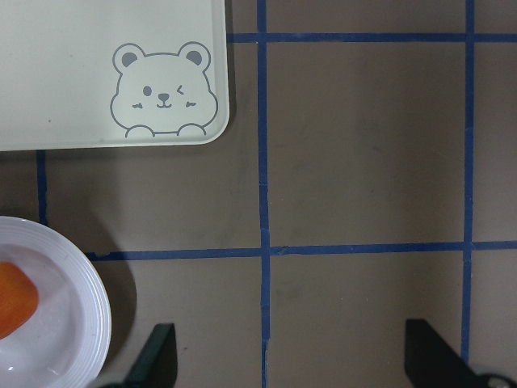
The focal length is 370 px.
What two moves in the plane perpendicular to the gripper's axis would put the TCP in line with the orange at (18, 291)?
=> left by 25.2 centimeters, then down by 5.7 centimeters
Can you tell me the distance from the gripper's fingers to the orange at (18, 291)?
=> 33.1 centimeters
